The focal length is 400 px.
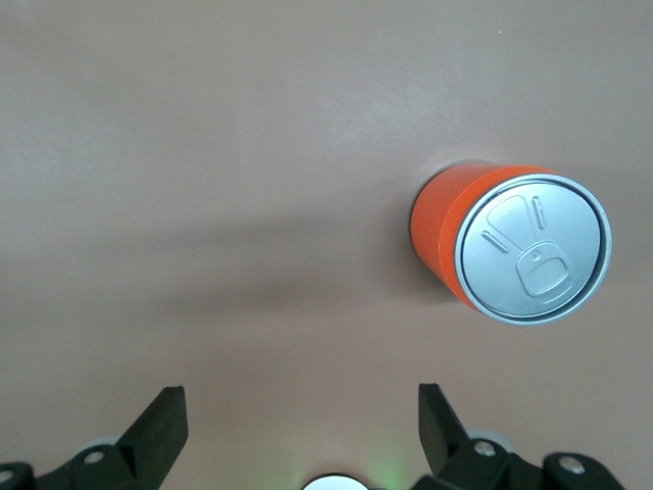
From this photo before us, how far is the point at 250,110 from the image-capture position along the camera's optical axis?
0.586 meters

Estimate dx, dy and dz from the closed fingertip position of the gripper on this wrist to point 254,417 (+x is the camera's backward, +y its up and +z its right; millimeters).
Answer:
(-530, -241, -120)

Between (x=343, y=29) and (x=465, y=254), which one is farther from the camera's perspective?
(x=343, y=29)

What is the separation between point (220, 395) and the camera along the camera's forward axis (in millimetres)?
686

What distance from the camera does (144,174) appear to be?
608mm

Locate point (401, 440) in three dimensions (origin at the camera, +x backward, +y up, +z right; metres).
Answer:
(-0.698, -0.345, 0.129)

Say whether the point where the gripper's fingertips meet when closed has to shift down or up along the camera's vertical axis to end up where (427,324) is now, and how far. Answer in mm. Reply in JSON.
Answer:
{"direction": "down", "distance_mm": 68}

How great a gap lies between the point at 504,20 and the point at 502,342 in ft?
1.614

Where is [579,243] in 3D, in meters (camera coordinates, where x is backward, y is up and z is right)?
(-0.412, 0.003, 0.263)

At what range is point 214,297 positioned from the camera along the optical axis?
649 mm

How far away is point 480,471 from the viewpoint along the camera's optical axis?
0.096 metres

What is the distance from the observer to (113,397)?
69.1cm

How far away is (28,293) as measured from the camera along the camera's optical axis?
2.137 feet

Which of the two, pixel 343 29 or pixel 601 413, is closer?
pixel 343 29

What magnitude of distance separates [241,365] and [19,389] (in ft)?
1.309

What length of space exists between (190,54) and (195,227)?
0.254 m

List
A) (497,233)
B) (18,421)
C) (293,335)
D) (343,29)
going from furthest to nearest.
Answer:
(18,421) → (293,335) → (343,29) → (497,233)

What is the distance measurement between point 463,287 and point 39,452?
810 mm

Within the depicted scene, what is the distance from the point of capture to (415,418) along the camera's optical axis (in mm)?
688

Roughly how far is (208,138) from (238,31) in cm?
15.8

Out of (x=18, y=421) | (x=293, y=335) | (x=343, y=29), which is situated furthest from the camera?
(x=18, y=421)

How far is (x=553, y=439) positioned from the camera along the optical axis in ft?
2.269

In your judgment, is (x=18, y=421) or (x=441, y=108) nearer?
(x=441, y=108)

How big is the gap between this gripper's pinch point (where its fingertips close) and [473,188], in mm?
341

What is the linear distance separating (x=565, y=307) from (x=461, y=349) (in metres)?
0.257

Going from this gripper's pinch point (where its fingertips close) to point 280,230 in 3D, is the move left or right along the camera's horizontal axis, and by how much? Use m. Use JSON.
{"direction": "left", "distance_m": 0.066}

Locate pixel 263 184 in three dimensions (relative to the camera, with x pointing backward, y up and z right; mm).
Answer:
(-608, 96, -100)
